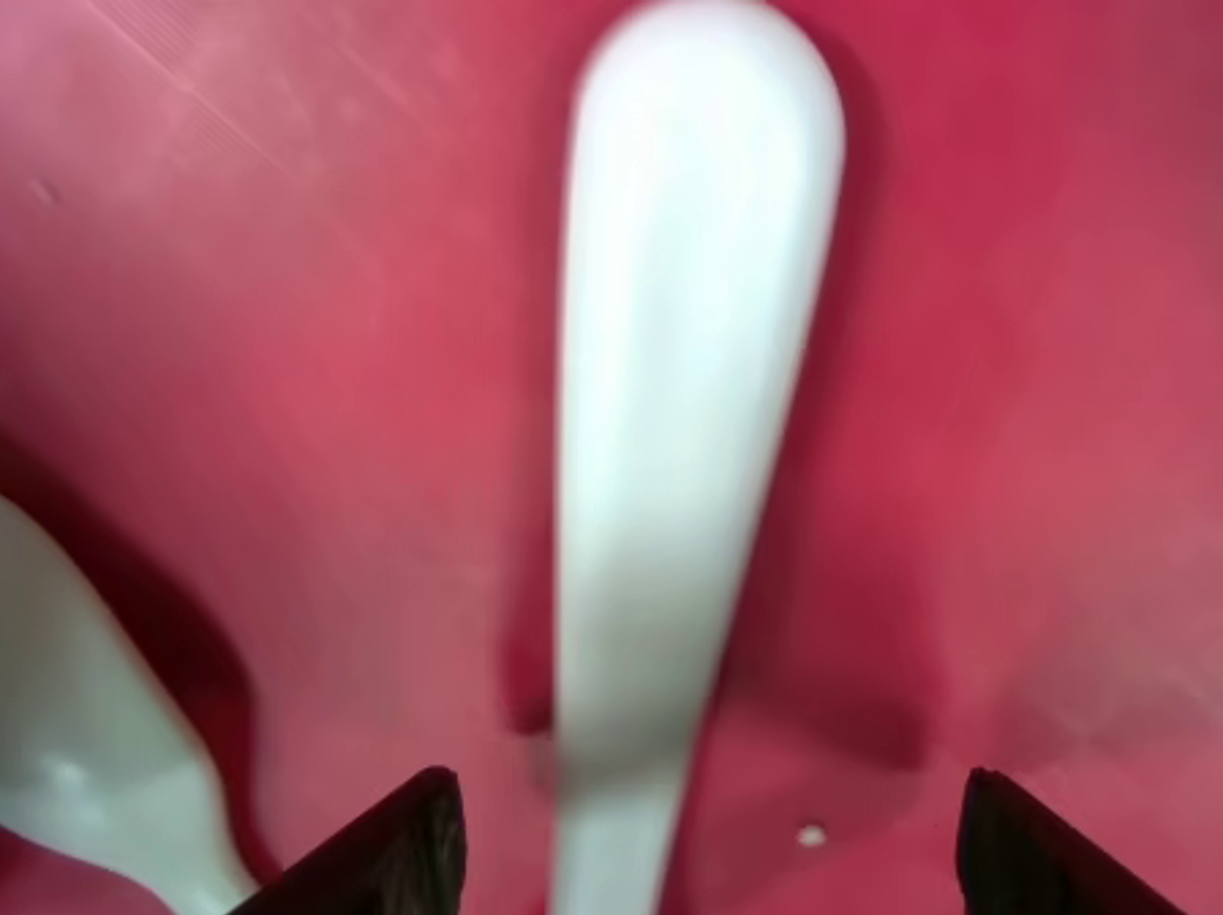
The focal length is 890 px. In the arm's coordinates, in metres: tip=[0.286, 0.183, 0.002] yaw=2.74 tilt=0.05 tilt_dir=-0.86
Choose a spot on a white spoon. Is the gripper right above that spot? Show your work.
White spoon: at (36, 712)
Where the gripper would land: (714, 740)
Error right in the image: about -0.079 m
Error up in the image: about 0.004 m
Image right, in the arm's axes = (cos(yaw), sin(yaw)) = (cos(2.74), sin(2.74)) = (-0.920, 0.391)
Image up, in the arm's axes = (-sin(yaw), cos(yaw)) = (-0.391, -0.920)
Move = error right * image right + error up * image up = -0.079 * (-0.920, 0.391) + 0.004 * (-0.391, -0.920) = (0.071, -0.035) m
Target = tip + move = (0.286, 0.183) + (0.071, -0.035) = (0.357, 0.148) m
Length of the move = sqrt(0.071^2 + (-0.035)^2) = 0.079 m
Lined up (within 0.02 m)? 0.079 >= 0.02, so no
